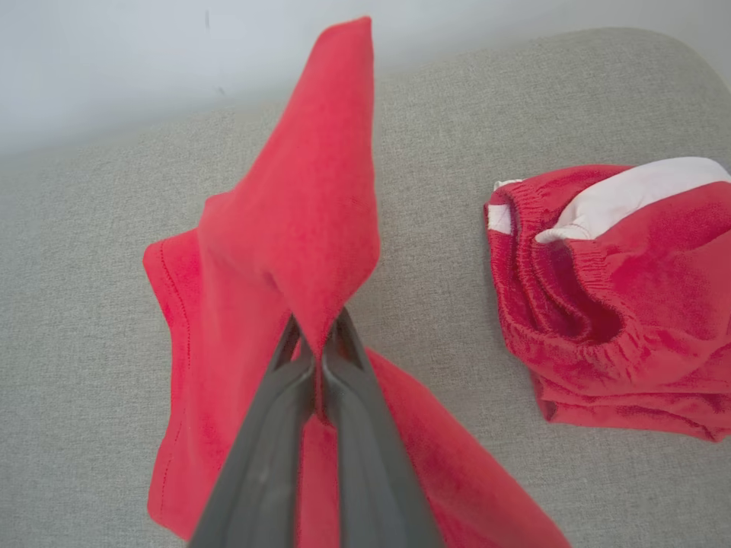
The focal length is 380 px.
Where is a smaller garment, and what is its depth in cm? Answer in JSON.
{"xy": [665, 297], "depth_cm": 16.5}
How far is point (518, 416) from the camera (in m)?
0.21
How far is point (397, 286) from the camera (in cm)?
23.9
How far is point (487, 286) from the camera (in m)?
0.23
